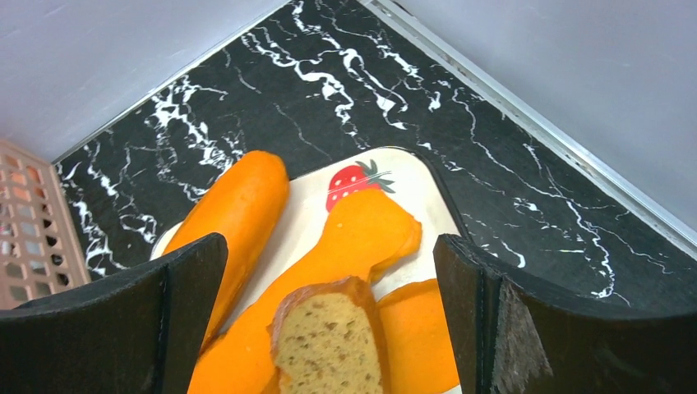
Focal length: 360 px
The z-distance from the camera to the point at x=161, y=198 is 35.1 cm.
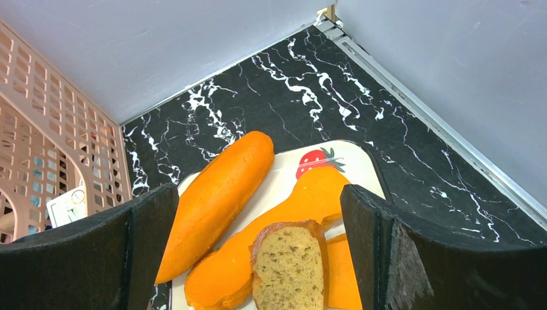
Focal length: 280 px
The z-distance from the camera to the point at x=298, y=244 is 25.2 cm.
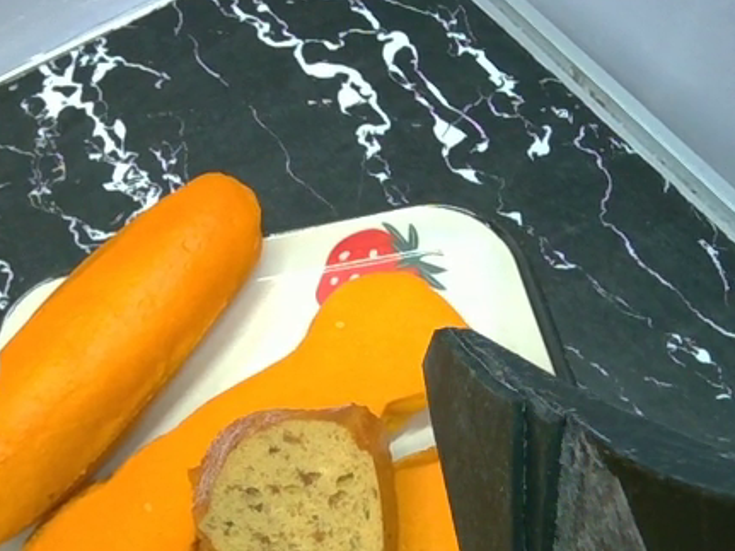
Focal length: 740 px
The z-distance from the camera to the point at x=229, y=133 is 42.3 cm.
